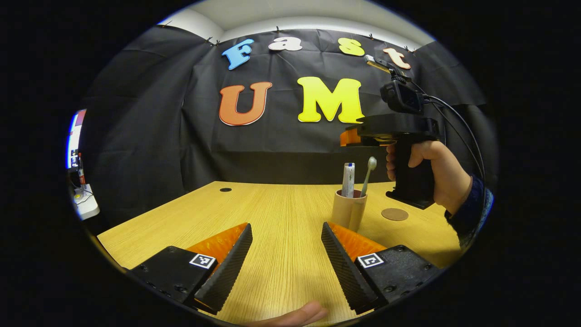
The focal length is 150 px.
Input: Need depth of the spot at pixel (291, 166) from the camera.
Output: 683 mm
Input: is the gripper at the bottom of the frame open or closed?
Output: It's open
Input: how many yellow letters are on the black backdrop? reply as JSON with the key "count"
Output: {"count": 2}
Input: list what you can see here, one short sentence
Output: A wooden table with a cup holding a toothbrush and a white tube-like item, colourful letters on a black backdrop, gripper jaws in front, and a hand holding a black device on the right.
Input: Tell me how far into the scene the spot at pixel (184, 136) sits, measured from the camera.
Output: 630 mm
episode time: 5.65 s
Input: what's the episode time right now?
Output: 5.65 s
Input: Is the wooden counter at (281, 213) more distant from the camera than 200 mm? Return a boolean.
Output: True
